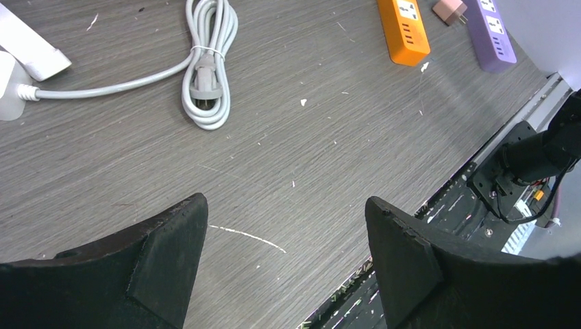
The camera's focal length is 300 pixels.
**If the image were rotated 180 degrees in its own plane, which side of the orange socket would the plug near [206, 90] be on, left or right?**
right

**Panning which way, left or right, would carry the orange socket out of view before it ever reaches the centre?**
left

